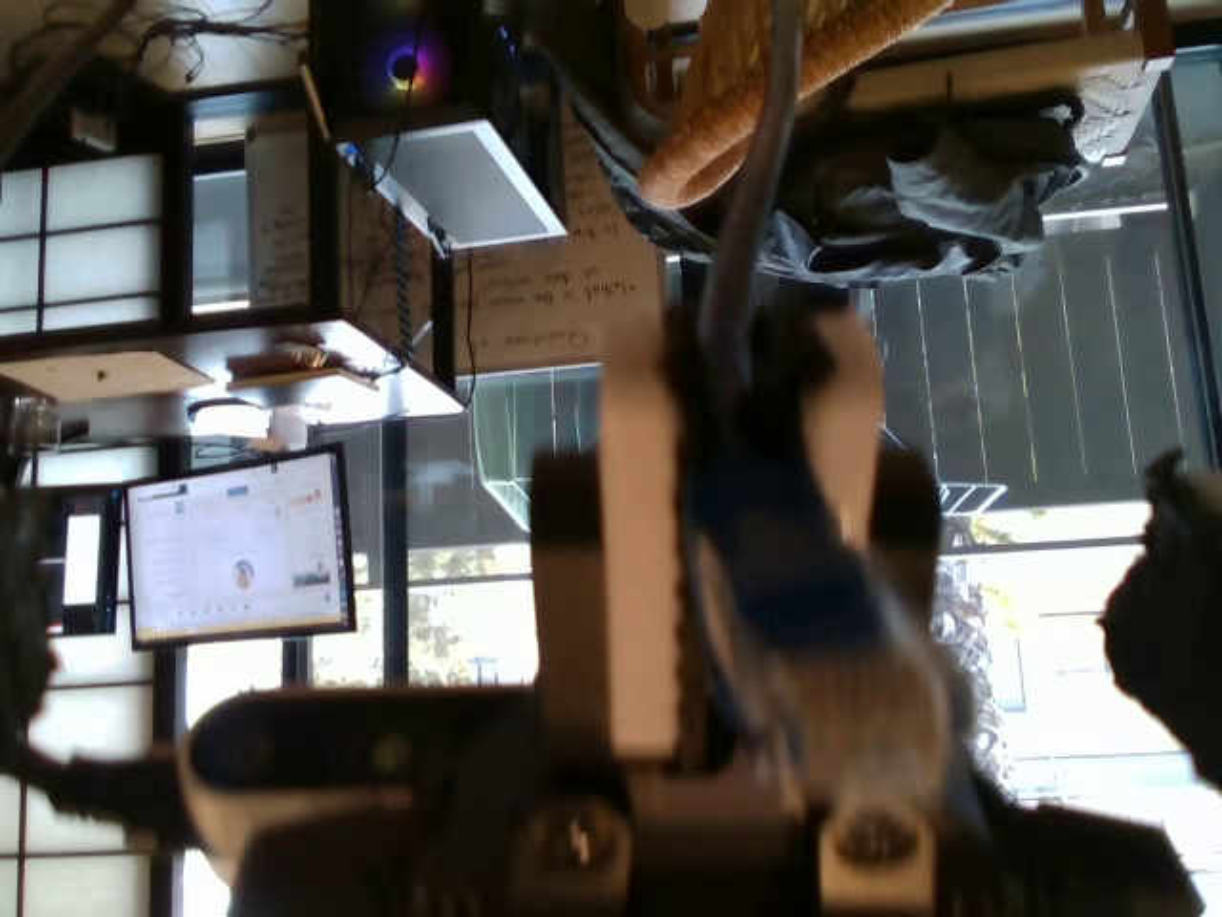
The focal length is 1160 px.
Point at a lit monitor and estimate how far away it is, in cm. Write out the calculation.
Location: (241, 545)
Edge pixels: (131, 554), (350, 538)
Size in pixels = sqrt((350 - 131)**2 + (554 - 538)**2) = 220 px
Actual size ~ 37.8 cm
Depth = focal length * actual size / size in pixels = 1160 * 37.8 / 220 = 199.3 cm
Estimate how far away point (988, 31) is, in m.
1.885
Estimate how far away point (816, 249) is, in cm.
194.4
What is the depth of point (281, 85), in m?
2.466
